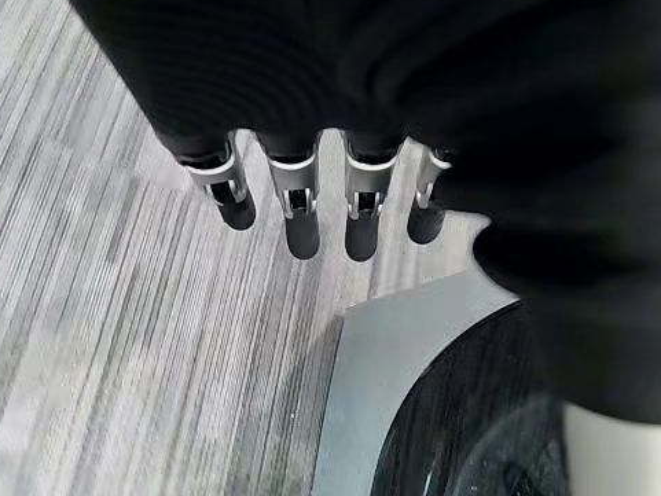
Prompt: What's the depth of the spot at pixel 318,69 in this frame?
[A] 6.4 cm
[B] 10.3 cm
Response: A

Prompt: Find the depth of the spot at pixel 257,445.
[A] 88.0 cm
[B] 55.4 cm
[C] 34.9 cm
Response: B

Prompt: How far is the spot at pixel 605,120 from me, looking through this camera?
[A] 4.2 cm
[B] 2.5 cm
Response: A

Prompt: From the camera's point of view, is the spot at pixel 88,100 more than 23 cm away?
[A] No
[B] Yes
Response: B

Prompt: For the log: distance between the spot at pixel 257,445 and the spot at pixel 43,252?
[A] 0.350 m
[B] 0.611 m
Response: A

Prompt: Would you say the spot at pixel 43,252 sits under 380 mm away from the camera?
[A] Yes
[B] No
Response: B

